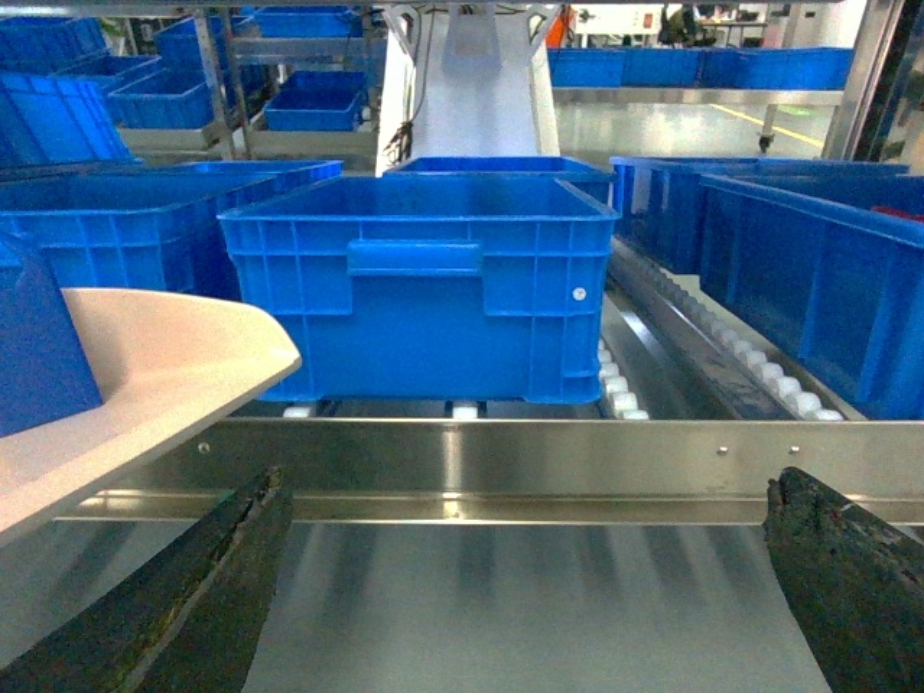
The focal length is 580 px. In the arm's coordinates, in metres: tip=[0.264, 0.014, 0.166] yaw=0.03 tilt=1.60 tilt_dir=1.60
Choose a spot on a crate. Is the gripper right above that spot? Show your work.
Crate: pixel (415, 288)
Spot straight below the gripper: (509, 688)
Gap right in the picture ≈ -0.061 m
Gap up in the picture ≈ 0.357 m
Picture right, in the arm's axes = (cos(yaw), sin(yaw)) = (cos(0.03), sin(0.03)) = (1.000, 0.030)
Picture up, in the arm's axes = (-sin(yaw), cos(yaw)) = (-0.030, 1.000)
Move = gap right × picture right + gap up × picture up = -0.061 × (1.000, 0.030) + 0.357 × (-0.030, 1.000) = (-0.072, 0.355) m
New position = tip + move = (0.264, 0.014) + (-0.072, 0.355) = (0.192, 0.369) m
Distance to move = √((-0.072)² + 0.355²) = 0.362 m
Lined up (within 0.02 m)? 0.362 ≥ 0.02, so no
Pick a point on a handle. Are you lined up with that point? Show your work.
Handle: pixel (370, 259)
Spot straight below the gripper: (509, 688)
Gap right in the picture ≈ -0.093 m
Gap up in the picture ≈ 0.346 m
Picture right, in the arm's axes = (cos(yaw), sin(yaw)) = (cos(0.03), sin(0.03)) = (1.000, 0.030)
Picture up, in the arm's axes = (-sin(yaw), cos(yaw)) = (-0.030, 1.000)
Move = gap right × picture right + gap up × picture up = -0.093 × (1.000, 0.030) + 0.346 × (-0.030, 1.000) = (-0.103, 0.343) m
New position = tip + move = (0.264, 0.014) + (-0.103, 0.343) = (0.161, 0.357) m
Distance to move = √((-0.103)² + 0.343²) = 0.358 m
Lined up (within 0.02 m)? 0.358 ≥ 0.02, so no
